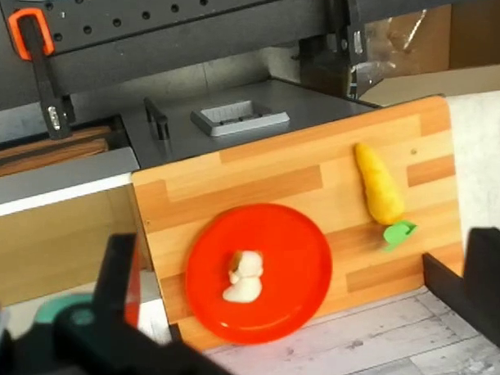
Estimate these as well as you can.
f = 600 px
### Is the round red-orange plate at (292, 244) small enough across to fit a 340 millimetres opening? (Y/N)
Y

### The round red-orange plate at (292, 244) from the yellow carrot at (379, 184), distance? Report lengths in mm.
126

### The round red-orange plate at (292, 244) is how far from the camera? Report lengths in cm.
73.8

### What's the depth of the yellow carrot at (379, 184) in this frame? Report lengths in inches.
27.7

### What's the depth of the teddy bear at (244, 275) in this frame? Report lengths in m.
0.724

